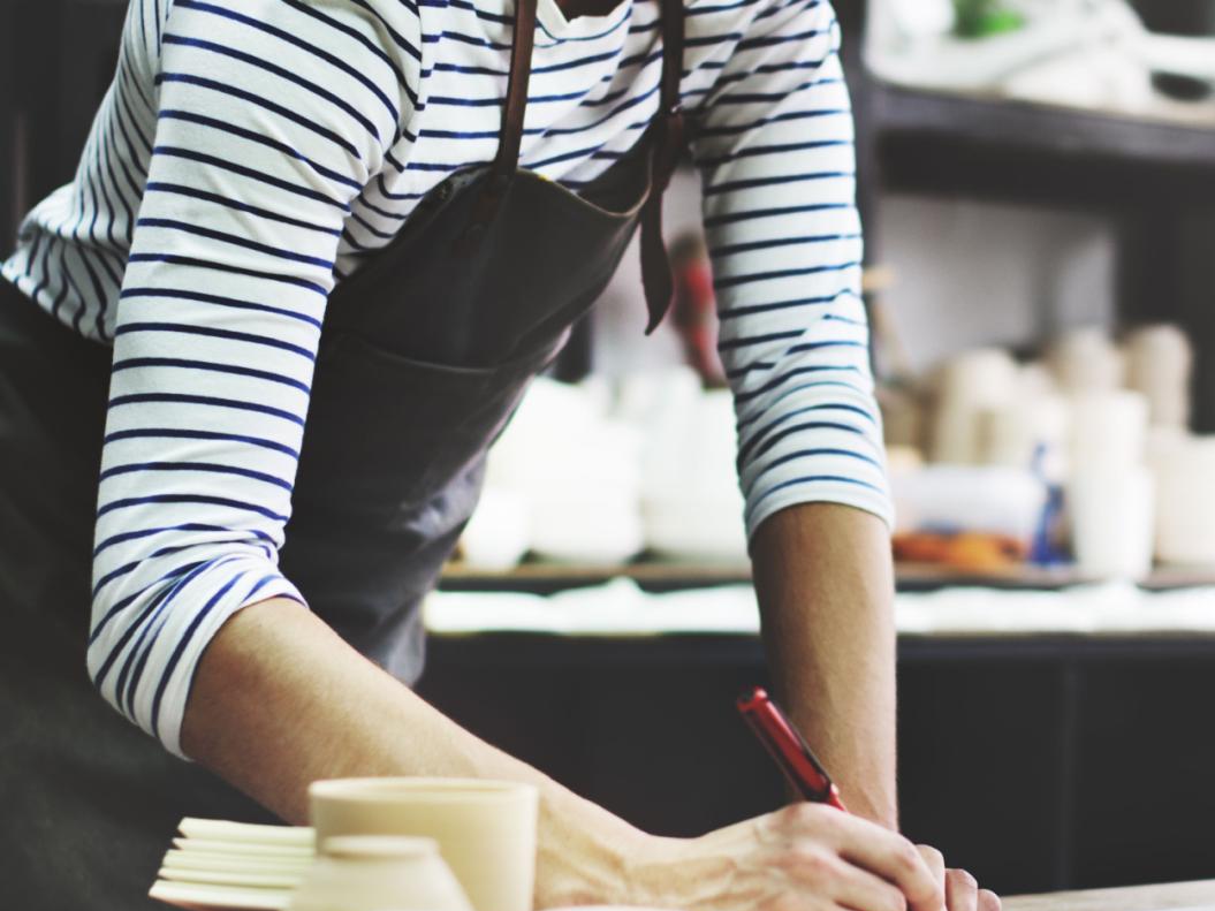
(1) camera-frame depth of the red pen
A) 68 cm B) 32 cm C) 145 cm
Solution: C) 145 cm
